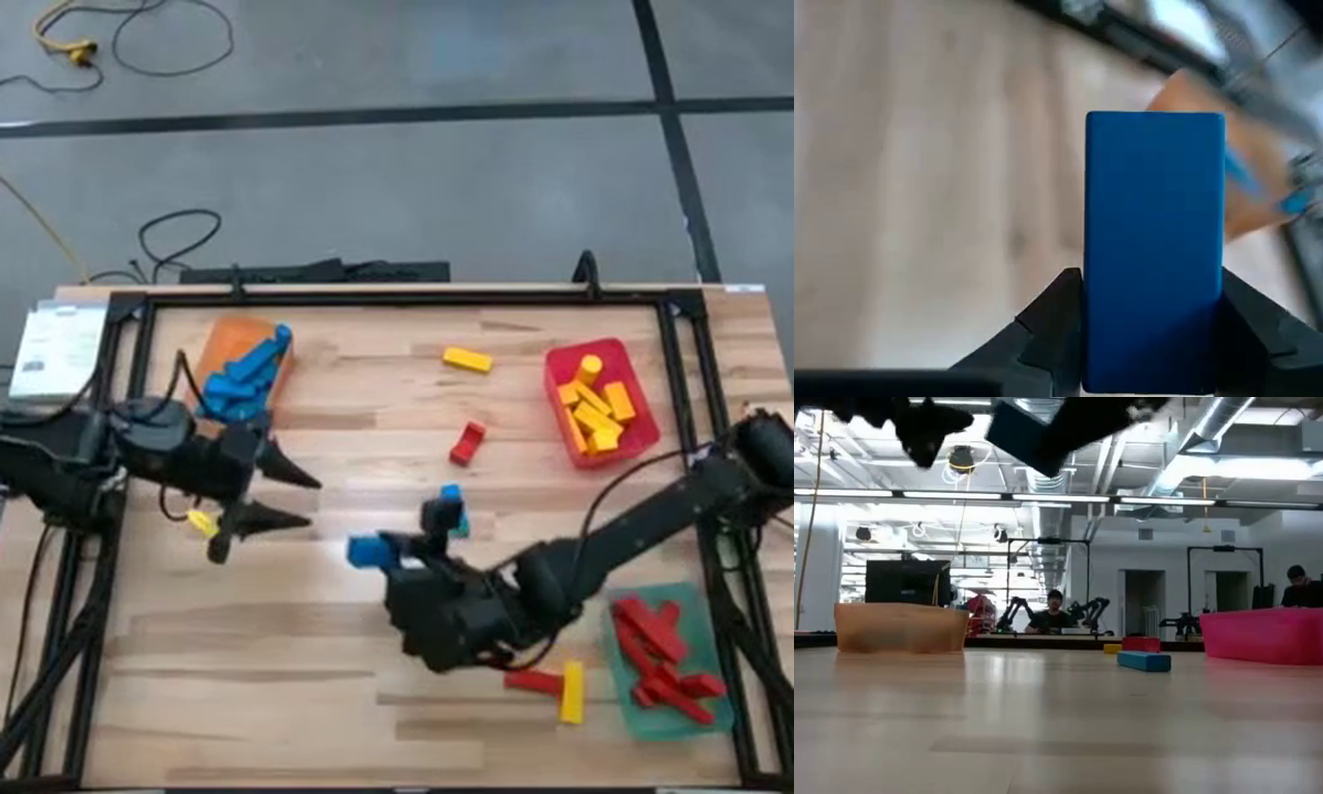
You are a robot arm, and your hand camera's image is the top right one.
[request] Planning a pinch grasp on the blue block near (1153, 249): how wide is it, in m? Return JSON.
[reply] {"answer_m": 0.029}
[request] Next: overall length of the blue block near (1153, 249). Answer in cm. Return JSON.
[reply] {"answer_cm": 6.1}
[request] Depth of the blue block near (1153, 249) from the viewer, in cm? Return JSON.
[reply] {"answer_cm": 8.8}
